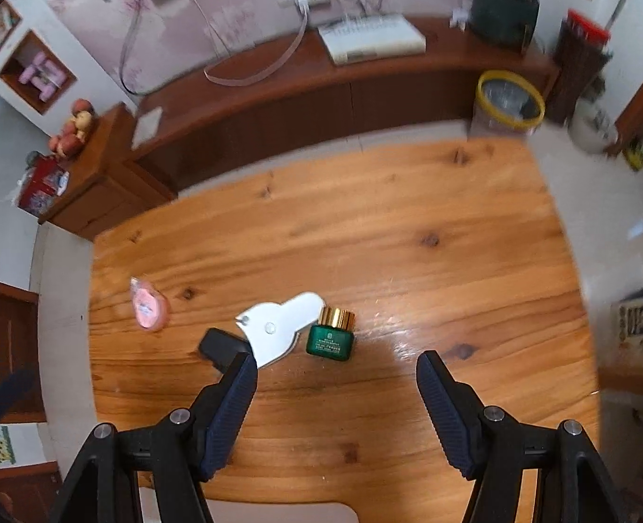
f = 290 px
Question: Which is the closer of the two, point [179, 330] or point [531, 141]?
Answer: Point [179, 330].

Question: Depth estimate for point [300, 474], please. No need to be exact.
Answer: About 227 millimetres.

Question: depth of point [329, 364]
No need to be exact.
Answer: About 256 millimetres.

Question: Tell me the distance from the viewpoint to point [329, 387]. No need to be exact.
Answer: About 250 millimetres.

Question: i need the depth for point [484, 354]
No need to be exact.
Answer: About 231 millimetres.

